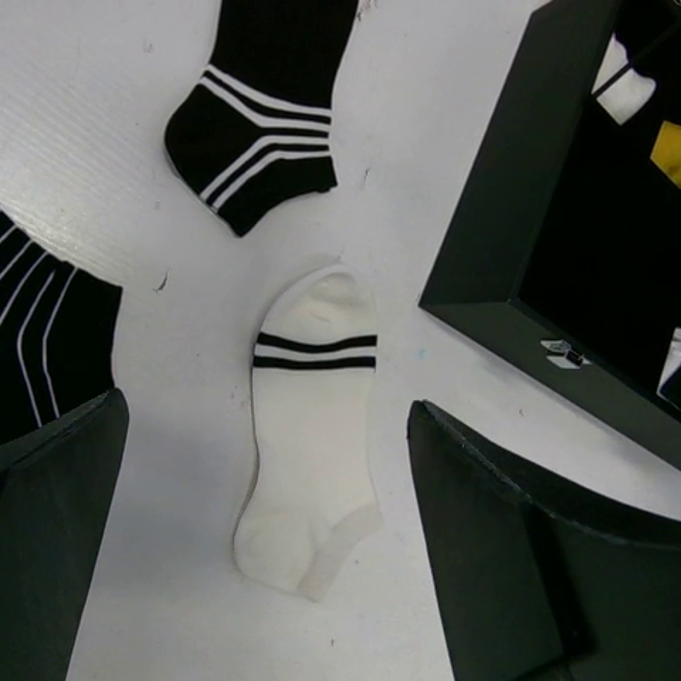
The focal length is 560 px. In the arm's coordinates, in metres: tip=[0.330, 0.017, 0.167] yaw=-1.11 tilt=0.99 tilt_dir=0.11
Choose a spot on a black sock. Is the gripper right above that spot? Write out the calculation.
Black sock: at (248, 135)
Where the gripper would land: (142, 383)
Error right in the picture: about 0.053 m
Error up in the picture: about 0.136 m
Picture right, in the arm's axes = (cos(yaw), sin(yaw)) = (cos(-1.11), sin(-1.11)) = (0.445, -0.896)
Picture up, in the arm's axes = (-sin(yaw), cos(yaw)) = (0.896, 0.445)
Move = error right * picture right + error up * picture up = 0.053 * (0.445, -0.896) + 0.136 * (0.896, 0.445) = (0.145, 0.013) m
New position = tip + move = (0.330, 0.017) + (0.145, 0.013) = (0.475, 0.030) m
Distance to move = sqrt(0.145^2 + 0.013^2) = 0.146 m
Lined up (within 0.02 m)? 0.146 >= 0.02, so no
